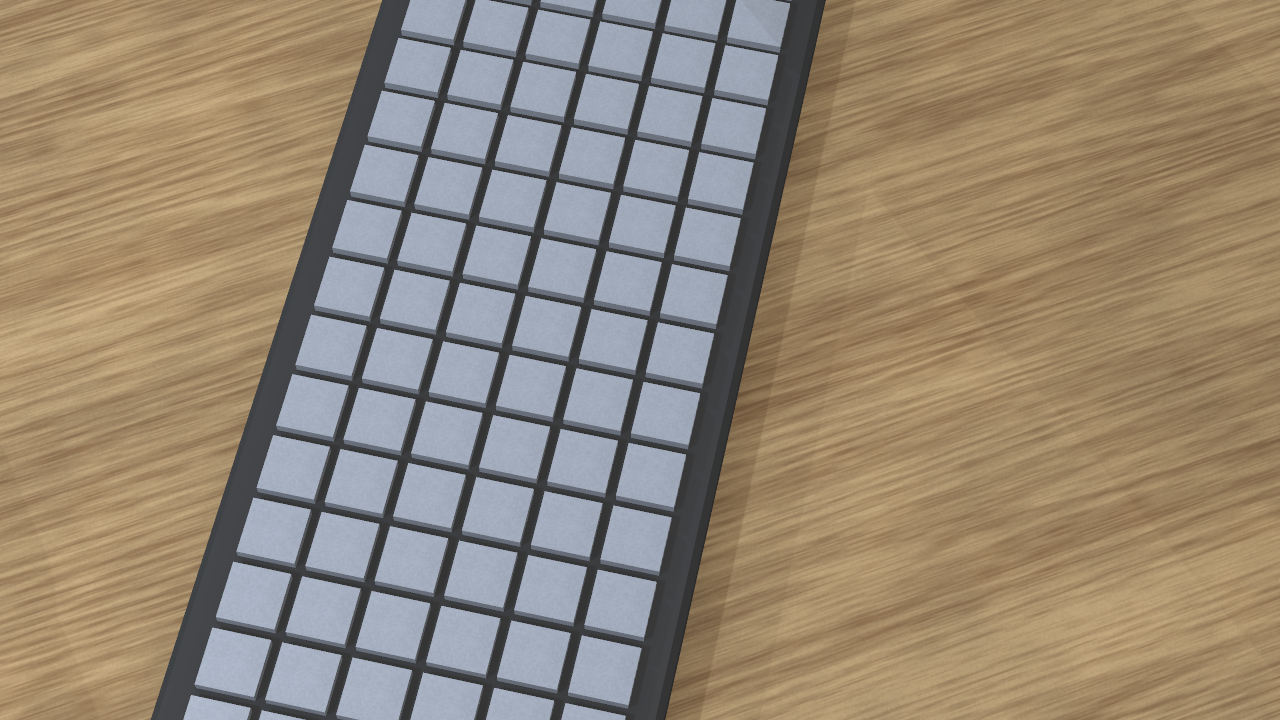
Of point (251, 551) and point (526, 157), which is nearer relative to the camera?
point (251, 551)

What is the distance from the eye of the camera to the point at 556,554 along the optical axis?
25.92 inches

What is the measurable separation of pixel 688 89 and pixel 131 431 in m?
0.189

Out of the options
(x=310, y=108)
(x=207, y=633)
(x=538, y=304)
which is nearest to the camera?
(x=207, y=633)

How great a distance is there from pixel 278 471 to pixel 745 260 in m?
0.145

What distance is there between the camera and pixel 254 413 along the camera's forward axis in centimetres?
67.6

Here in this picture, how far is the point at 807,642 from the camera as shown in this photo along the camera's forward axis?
66.3cm

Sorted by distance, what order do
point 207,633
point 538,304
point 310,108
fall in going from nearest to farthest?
point 207,633 → point 538,304 → point 310,108

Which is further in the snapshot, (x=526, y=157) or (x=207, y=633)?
(x=526, y=157)

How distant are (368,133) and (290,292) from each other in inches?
2.14

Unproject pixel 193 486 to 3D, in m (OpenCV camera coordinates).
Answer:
(-0.124, 0.035, 0.681)

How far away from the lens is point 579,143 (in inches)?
28.06

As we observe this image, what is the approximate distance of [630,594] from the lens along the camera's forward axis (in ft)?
2.134

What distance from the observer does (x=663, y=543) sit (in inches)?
25.87

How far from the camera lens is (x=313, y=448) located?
66.8 cm

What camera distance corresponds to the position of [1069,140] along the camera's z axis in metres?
0.736

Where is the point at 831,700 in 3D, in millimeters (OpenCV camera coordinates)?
(51, 91, 656)

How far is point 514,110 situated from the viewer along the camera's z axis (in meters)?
0.720

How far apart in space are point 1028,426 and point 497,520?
15.3 cm

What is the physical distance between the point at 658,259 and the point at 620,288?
0.052 feet

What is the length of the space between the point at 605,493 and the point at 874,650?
0.084m

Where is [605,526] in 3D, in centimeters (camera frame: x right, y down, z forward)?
(-0.9, 4.5, 66.2)
